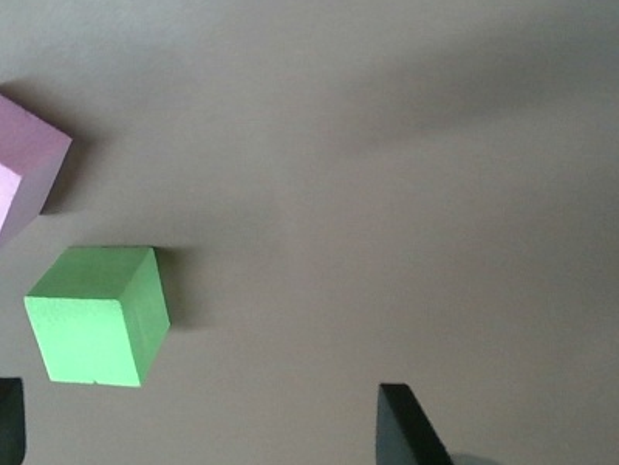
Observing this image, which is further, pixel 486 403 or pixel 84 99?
pixel 486 403

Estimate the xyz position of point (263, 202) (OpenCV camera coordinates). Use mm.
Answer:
(-27, -18, 346)

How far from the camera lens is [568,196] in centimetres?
32.9

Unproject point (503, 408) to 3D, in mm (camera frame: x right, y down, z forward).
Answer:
(120, 109, 398)

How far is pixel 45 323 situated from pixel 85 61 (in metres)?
0.149

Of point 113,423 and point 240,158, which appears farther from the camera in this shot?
point 113,423

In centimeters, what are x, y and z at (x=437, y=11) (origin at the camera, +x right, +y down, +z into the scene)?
(6.1, -10.7, 29.1)

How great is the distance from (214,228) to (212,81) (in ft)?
0.294

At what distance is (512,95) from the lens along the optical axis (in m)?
0.307

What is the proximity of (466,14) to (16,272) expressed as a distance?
0.318 metres

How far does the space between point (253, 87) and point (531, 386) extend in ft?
0.810

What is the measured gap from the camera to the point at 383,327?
14.91 inches

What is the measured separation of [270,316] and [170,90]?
0.154m

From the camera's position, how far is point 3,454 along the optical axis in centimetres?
13.5

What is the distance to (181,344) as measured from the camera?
40.1 centimetres

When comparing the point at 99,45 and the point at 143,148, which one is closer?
the point at 99,45

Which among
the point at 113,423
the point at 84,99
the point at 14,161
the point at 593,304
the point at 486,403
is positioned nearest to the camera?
the point at 14,161

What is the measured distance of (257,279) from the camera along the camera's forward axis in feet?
1.218

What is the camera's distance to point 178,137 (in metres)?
0.332

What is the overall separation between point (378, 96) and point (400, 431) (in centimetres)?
21.1

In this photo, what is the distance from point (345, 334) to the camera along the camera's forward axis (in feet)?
1.258

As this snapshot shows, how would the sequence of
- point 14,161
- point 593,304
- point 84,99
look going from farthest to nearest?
point 593,304, point 84,99, point 14,161

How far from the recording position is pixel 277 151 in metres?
0.331
